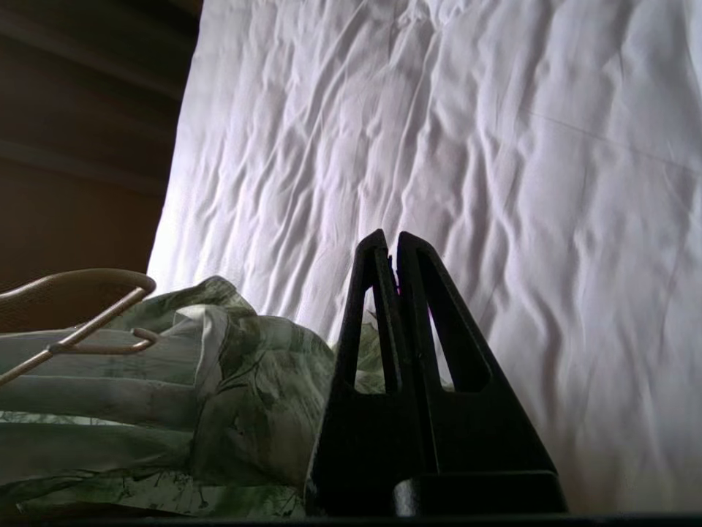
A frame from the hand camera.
Along the camera's viewing axis, pixel column 288, row 93 is 67.1 cm out.
Between pixel column 649, row 338 and pixel column 227, row 263, the one lying at greater depth is pixel column 227, row 263.
Measured in 3D, the distance from pixel column 336, row 256 to pixel column 110, row 260 is 120.8 cm.
Of pixel column 110, row 260 and pixel column 336, row 256, the camera is farther from pixel column 110, row 260.
In the real scene, pixel column 421, row 51 and pixel column 227, row 263 are separated by 39.5 cm, point to point.
Pixel column 432, row 160 has a depth from the camera of 47.0 cm.
